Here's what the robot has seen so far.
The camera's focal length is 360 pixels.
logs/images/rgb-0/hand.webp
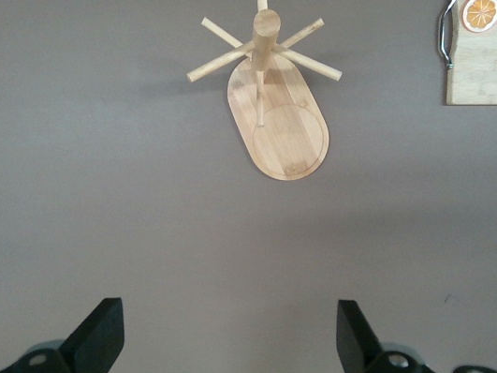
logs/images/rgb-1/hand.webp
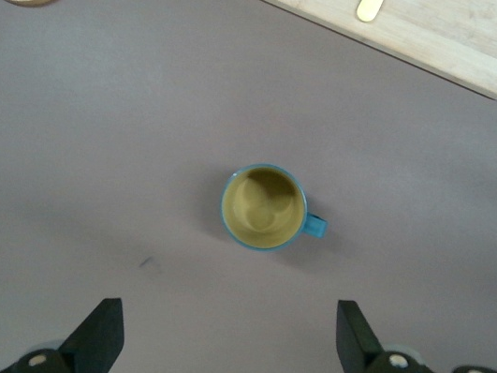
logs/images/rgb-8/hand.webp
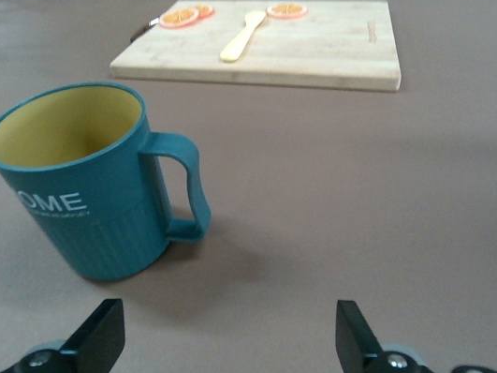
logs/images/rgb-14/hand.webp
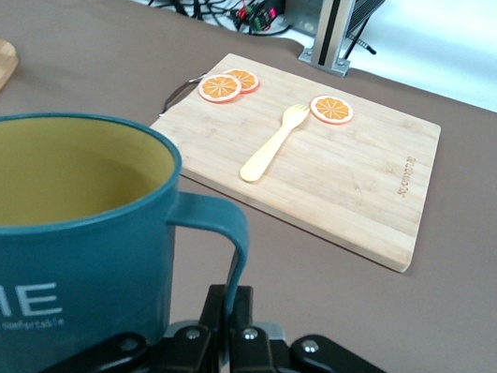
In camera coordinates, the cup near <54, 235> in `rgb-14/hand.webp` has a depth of 8.5 cm.
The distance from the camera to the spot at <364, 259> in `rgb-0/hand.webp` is 65.2 cm.
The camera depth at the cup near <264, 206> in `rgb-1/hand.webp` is 42.0 cm.
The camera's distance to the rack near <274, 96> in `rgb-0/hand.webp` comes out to 60.3 cm.
